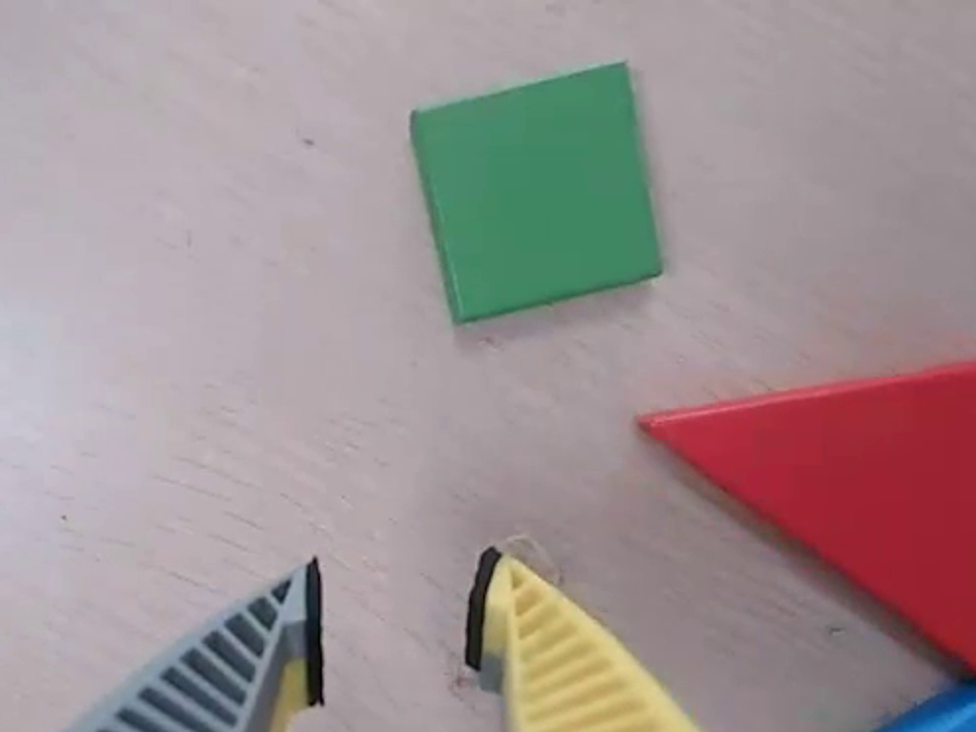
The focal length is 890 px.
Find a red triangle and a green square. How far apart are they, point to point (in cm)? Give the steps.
Red triangle: pixel (878, 489), depth ≈ 15.9 cm
Green square: pixel (535, 187), depth ≈ 15.0 cm
Offset in the image plane ≈ 8.1 cm
Depth offset = 15.9 - 15.0 = 0.9 cm
Straight-line distance = √(offset in the image plane² + depth offset²) = √(8.1² + 0.9²) = 8.1 cm
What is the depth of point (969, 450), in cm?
15.8
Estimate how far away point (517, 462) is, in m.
0.16
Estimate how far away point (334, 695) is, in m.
0.17
